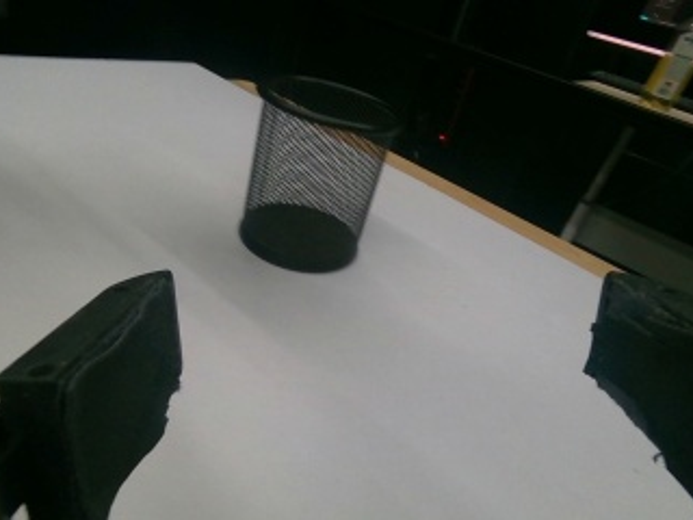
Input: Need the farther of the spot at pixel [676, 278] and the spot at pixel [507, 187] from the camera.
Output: The spot at pixel [507, 187]
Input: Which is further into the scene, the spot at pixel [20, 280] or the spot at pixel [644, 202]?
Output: The spot at pixel [644, 202]
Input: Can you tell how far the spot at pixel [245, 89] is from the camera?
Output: 0.66 m
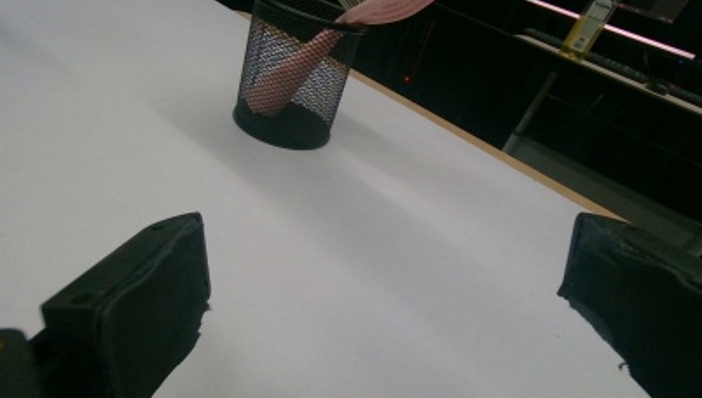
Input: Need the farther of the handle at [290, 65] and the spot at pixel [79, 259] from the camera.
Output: The handle at [290, 65]
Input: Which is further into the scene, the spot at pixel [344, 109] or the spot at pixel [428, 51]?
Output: The spot at pixel [428, 51]
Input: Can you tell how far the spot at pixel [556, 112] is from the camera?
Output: 1.58 m
